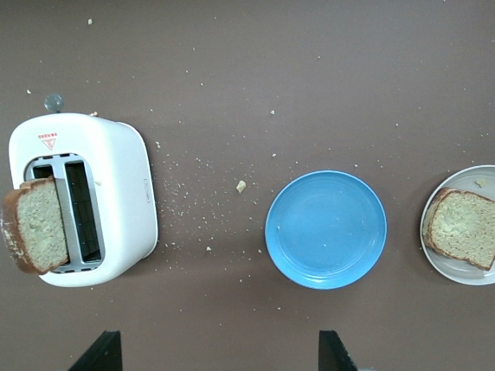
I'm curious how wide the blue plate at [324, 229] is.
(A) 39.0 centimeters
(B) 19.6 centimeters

B

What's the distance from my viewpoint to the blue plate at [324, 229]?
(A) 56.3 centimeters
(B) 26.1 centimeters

A

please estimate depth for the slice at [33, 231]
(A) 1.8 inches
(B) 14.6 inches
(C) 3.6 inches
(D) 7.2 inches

B

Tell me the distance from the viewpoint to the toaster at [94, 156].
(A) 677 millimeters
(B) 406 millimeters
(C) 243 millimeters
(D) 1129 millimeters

B

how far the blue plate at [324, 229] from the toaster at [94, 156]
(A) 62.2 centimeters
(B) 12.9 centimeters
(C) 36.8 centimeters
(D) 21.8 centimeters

C

